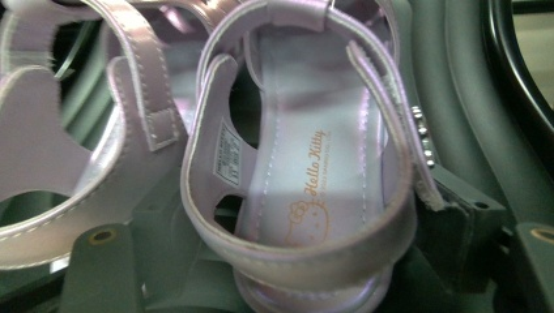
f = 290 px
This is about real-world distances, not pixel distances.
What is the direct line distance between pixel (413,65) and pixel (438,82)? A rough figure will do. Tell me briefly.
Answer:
It's about 17 millimeters.
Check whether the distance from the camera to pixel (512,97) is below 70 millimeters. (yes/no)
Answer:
no
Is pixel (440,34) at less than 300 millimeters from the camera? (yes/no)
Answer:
yes
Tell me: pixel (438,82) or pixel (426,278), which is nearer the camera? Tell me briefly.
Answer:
Pixel (426,278) sits closer.
